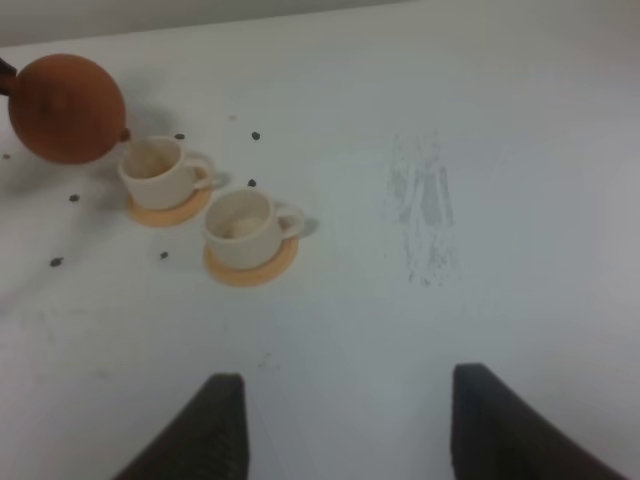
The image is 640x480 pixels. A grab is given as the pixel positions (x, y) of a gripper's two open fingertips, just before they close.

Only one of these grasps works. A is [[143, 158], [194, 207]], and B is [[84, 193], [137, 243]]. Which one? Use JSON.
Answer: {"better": "A", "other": "misses"}

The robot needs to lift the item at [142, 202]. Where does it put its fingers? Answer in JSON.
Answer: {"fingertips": [[123, 190], [219, 169]]}

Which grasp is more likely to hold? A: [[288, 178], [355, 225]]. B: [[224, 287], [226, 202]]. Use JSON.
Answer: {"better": "B", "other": "misses"}

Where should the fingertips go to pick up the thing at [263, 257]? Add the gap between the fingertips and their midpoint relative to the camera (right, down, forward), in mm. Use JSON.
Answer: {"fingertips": [[201, 242], [313, 216]], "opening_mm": 90, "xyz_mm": [-46, -12, 467]}

